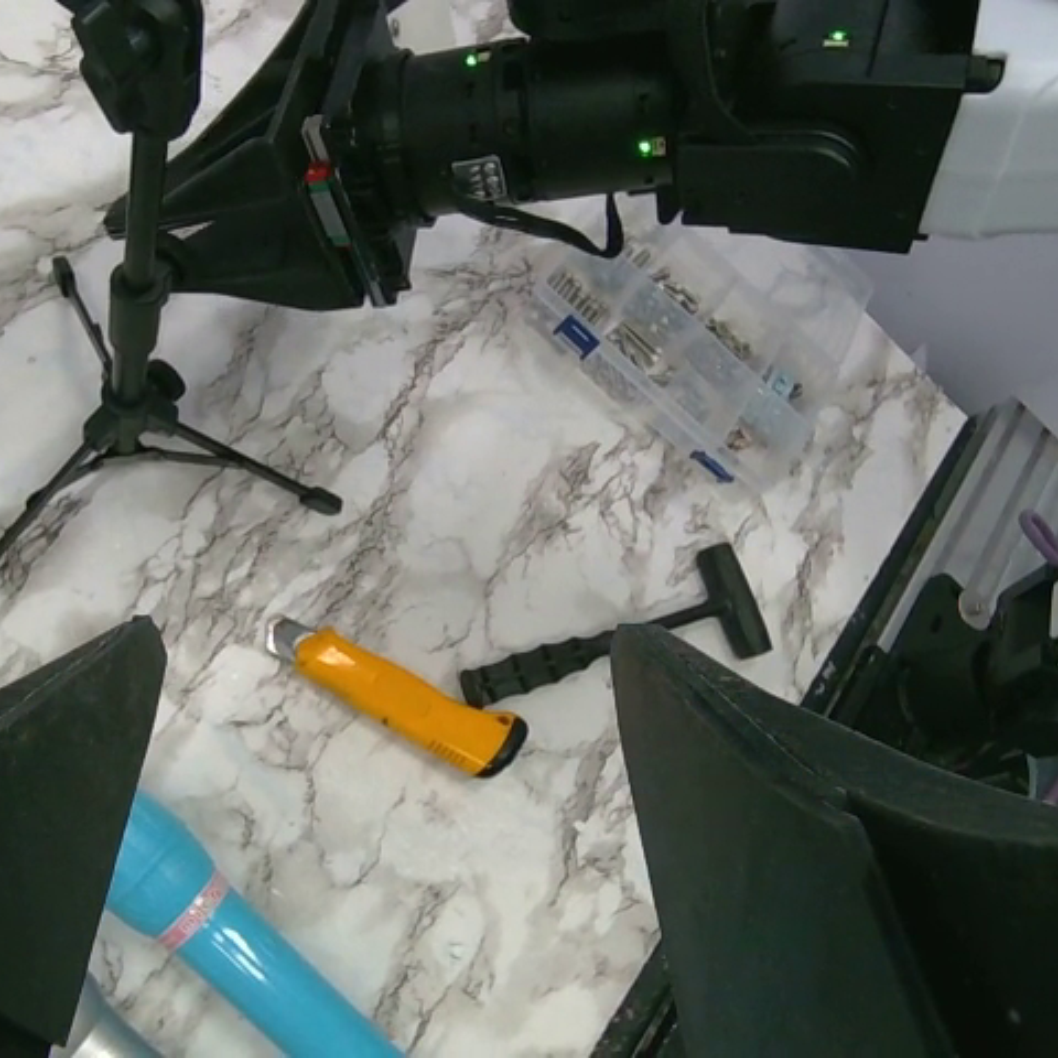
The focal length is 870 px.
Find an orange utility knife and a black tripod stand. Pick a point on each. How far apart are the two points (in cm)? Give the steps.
Orange utility knife: pixel (404, 702), depth ≈ 43.4 cm
Black tripod stand: pixel (139, 331), depth ≈ 32.7 cm
Difference across the image ≈ 18.8 cm
Depth difference = 43.4 - 32.7 = 10.7 cm
Straight-line distance = √(difference across the image² + depth difference²) = √(18.8² + 10.7²) = 21.6 cm
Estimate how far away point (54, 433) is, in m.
0.436
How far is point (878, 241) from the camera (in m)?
0.274
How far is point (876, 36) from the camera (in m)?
0.250
